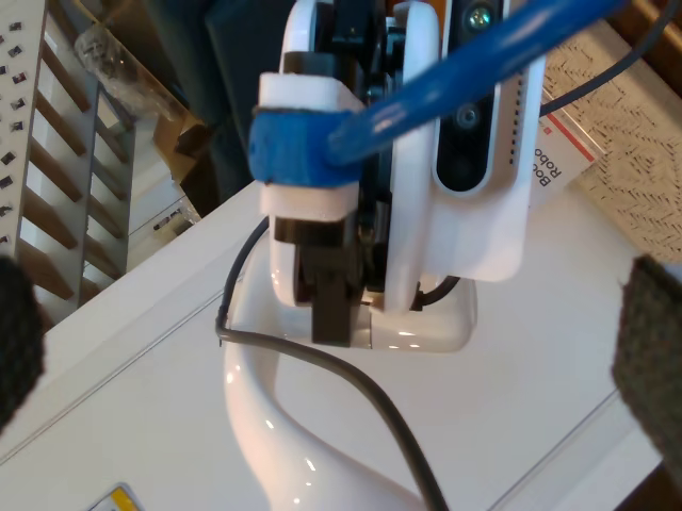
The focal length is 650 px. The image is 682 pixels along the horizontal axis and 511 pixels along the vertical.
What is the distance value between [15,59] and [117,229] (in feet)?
5.607

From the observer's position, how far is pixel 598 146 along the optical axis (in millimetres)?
1465

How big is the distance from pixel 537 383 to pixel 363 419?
0.411 meters

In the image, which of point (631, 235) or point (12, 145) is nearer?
point (631, 235)

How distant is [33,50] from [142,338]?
6.227ft

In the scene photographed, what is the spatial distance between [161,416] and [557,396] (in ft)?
2.918

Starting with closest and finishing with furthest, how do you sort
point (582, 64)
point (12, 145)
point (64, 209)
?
1. point (582, 64)
2. point (12, 145)
3. point (64, 209)

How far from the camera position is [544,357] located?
1.520m

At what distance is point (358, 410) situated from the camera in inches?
56.94

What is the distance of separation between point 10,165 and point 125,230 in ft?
5.495

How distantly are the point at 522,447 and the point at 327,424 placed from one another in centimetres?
43.8

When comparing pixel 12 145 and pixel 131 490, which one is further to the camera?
pixel 12 145

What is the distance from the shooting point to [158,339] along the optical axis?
4.895 ft

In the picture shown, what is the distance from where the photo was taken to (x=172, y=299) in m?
1.531

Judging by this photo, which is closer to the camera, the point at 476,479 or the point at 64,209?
the point at 476,479

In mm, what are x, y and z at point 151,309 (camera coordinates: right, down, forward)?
(-460, 131, 1520)

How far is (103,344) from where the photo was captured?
148.7cm

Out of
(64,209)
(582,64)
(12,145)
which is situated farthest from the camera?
(64,209)

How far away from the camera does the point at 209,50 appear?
6.142 feet

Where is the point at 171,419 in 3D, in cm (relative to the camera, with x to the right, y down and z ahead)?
(-38.6, 36.3, 141.9)

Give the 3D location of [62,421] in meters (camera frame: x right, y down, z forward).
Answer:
(-0.620, 0.364, 1.415)

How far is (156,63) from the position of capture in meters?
3.316

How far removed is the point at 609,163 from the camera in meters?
1.471
